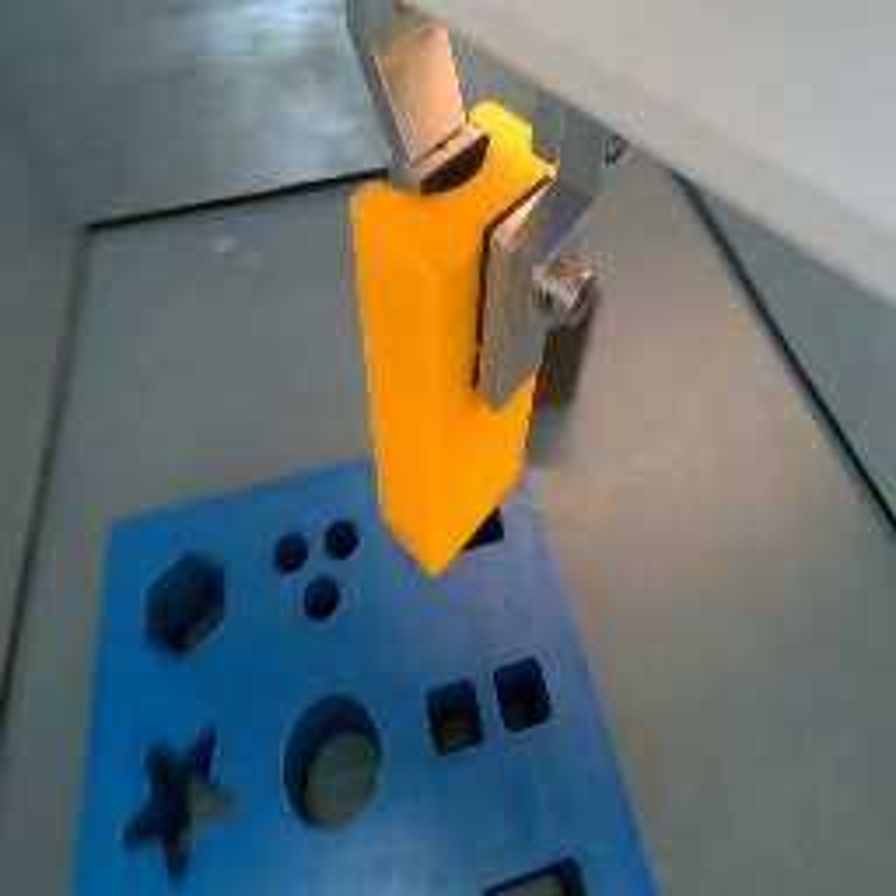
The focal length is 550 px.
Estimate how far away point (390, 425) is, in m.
0.155
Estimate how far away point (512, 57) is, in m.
0.077
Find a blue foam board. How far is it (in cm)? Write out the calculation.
Pixel: (232, 649)
Opposite edges: (96, 677), (589, 677)
Apparent span = 589 - 96 = 493 px
Actual span ≈ 23.2 cm
Depth = focal length × actual span / apparent span = 550 × 23.2 / 493 = 25.9 cm
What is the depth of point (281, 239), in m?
0.472
